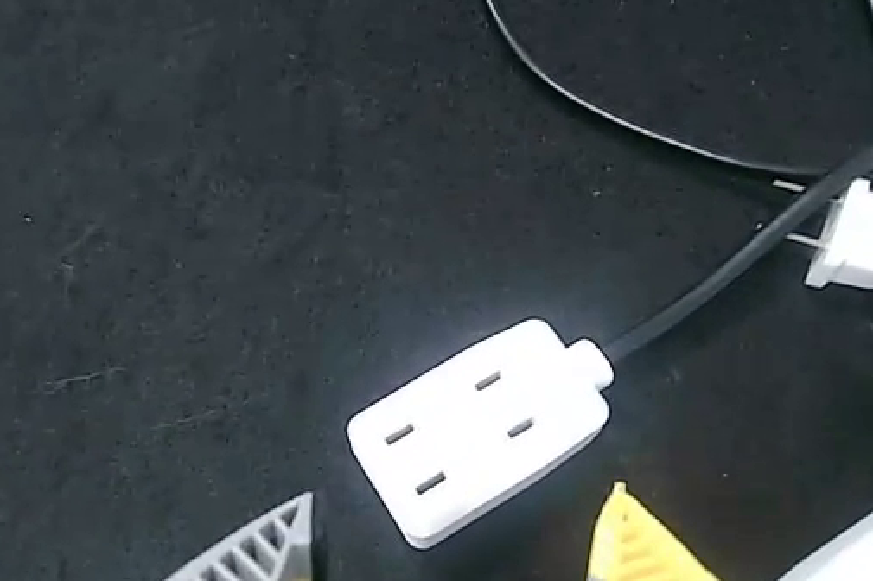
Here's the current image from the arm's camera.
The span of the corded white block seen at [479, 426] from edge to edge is 3.1 cm.
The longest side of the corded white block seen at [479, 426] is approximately 5.6 cm.
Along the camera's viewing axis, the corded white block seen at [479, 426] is 16.0 cm out.
